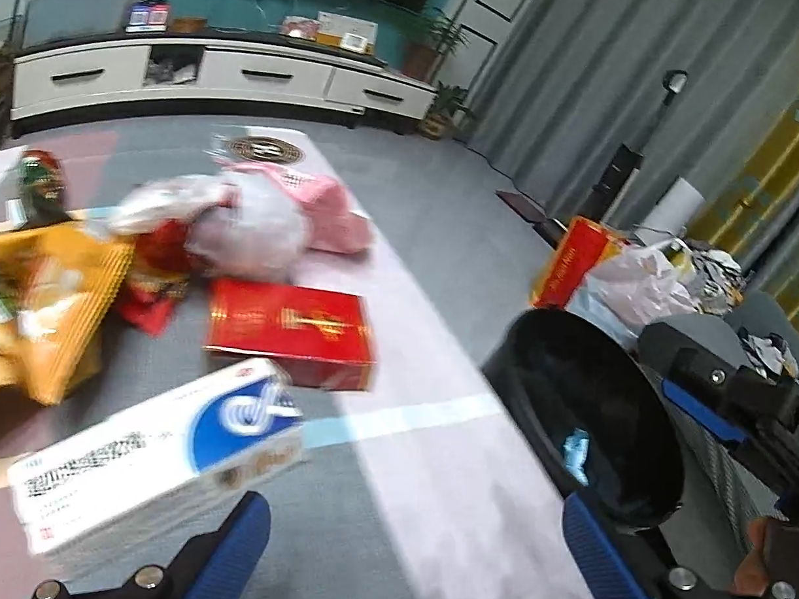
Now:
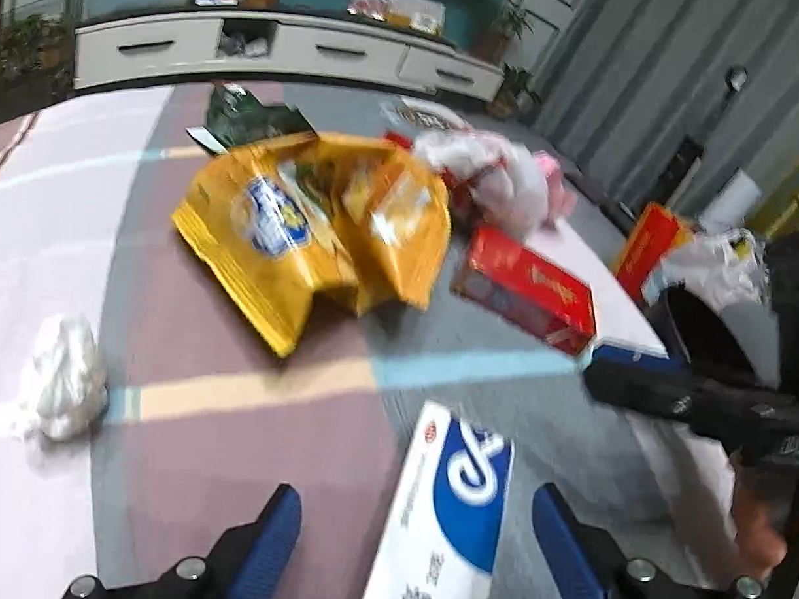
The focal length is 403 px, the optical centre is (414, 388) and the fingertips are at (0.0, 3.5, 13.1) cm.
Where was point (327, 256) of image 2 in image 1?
out of view
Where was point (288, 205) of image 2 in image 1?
out of view
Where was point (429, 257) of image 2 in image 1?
[69, 348]
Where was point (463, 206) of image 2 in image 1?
[192, 258]
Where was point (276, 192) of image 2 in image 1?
out of view
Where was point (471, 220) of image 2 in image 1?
[207, 271]
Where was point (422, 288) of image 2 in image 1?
[58, 384]
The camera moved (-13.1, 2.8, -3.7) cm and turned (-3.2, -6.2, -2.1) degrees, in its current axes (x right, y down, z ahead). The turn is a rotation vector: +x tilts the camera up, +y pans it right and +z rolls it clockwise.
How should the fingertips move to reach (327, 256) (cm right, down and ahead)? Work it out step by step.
Match in image 1: out of view, so can't triangulate
Estimated depth ≈ 14.3 cm
Right of the camera ≈ -3.3 cm
Down from the camera ≈ -5.0 cm
Offset = (right, down, depth) − fingertips = (-3.3, -5.0, 14.3) − (0.0, 3.5, 13.1) = (-3.3, -8.5, 1.2) cm
Between the fingers? no
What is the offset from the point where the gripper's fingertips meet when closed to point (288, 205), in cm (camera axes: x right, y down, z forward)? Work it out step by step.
Match in image 1: out of view, so can't triangulate
Estimated depth ≈ 13.5 cm
Right of the camera ≈ -4.7 cm
Down from the camera ≈ -6.9 cm
Offset = (right, down, depth) − fingertips = (-4.7, -6.9, 13.5) − (0.0, 3.5, 13.1) = (-4.7, -10.4, 0.4) cm
Between the fingers? no
